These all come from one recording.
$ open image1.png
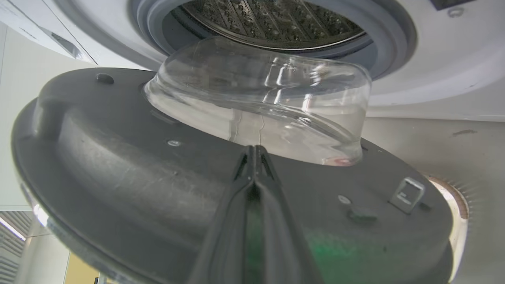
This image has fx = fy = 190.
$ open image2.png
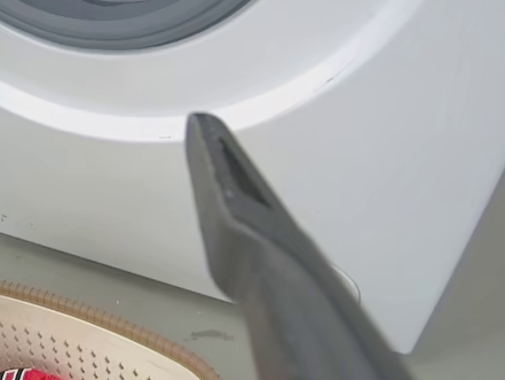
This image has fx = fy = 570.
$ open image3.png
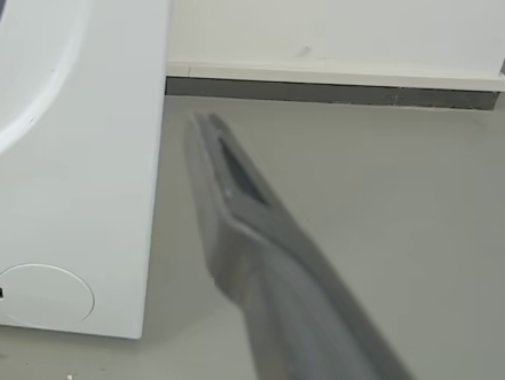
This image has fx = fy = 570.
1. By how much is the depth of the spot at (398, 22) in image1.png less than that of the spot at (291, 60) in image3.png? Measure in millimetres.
973 mm
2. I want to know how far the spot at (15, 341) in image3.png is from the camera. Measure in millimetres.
672 mm
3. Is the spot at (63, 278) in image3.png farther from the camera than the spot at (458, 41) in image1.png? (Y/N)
Y
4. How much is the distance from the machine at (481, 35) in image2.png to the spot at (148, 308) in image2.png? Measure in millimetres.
429 mm
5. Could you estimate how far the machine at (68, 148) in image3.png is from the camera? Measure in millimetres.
489 mm
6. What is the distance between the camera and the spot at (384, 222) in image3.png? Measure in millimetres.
971 mm
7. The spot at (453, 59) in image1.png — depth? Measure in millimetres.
187 mm
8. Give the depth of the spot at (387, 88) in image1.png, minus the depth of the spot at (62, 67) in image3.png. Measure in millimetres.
-142 mm
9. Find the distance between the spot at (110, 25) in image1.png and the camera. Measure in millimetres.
243 mm
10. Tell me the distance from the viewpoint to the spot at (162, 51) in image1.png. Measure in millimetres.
316 mm
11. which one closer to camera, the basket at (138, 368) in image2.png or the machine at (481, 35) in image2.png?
the machine
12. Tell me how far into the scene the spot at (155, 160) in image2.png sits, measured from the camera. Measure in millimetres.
497 mm
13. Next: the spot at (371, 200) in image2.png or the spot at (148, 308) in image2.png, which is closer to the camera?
the spot at (371, 200) in image2.png
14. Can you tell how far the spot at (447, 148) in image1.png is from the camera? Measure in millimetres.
453 mm
